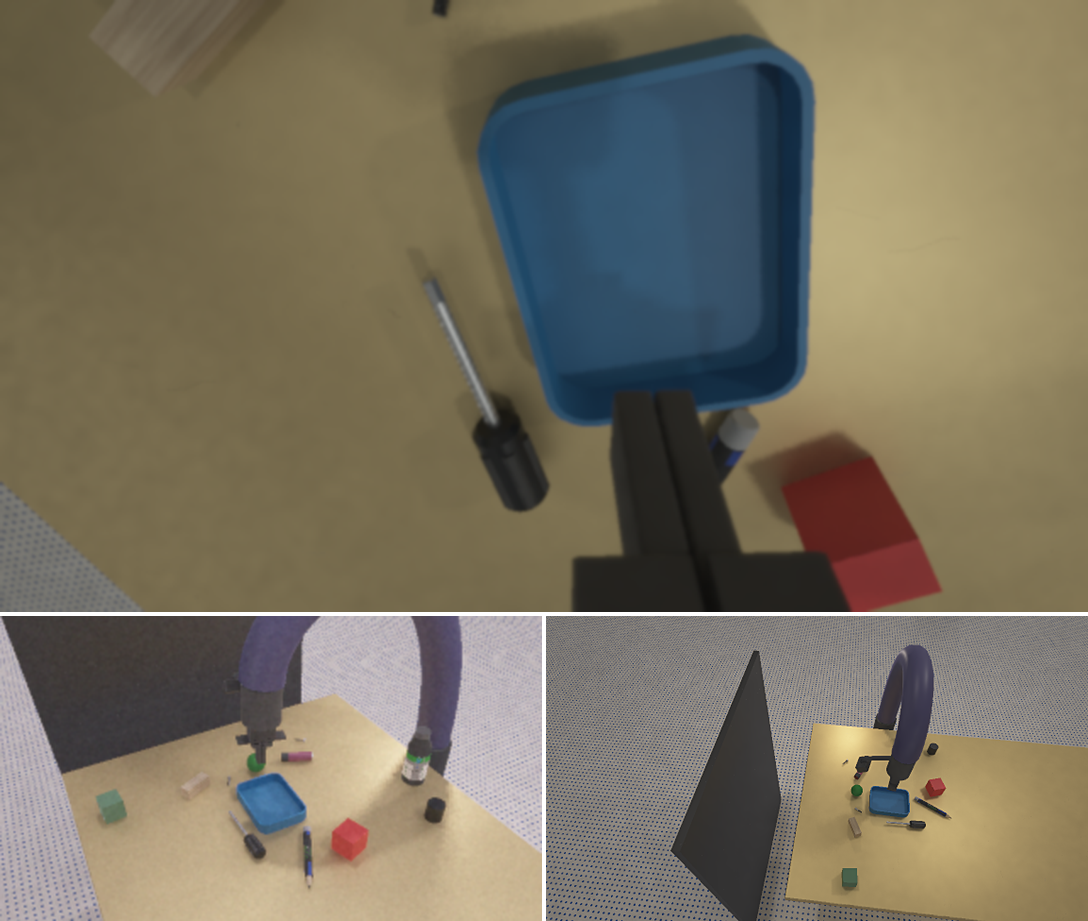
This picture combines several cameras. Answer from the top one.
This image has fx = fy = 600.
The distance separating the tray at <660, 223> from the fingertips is 10.7 centimetres.
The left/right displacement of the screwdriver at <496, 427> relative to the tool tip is 4.3 centimetres left.
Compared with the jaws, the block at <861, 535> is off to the right.
